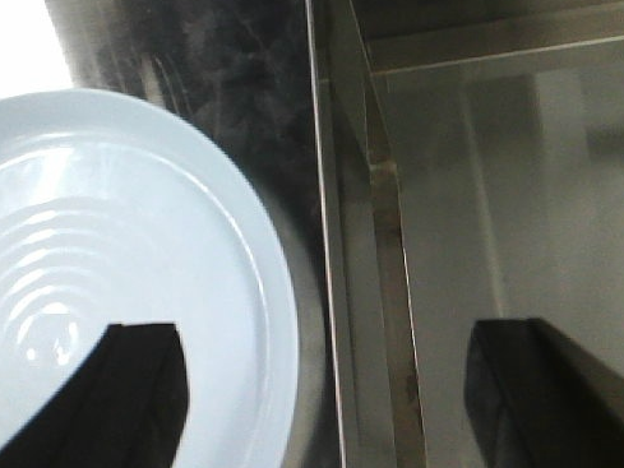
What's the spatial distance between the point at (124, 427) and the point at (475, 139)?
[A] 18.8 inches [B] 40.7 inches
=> B
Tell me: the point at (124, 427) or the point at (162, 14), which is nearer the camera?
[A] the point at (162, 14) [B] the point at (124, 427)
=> B
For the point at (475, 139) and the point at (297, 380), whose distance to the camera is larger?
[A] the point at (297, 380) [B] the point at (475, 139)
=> B
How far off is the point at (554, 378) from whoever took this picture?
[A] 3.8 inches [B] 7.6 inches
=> A
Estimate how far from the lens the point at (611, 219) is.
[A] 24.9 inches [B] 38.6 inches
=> B
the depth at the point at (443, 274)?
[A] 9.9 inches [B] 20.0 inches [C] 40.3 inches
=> C
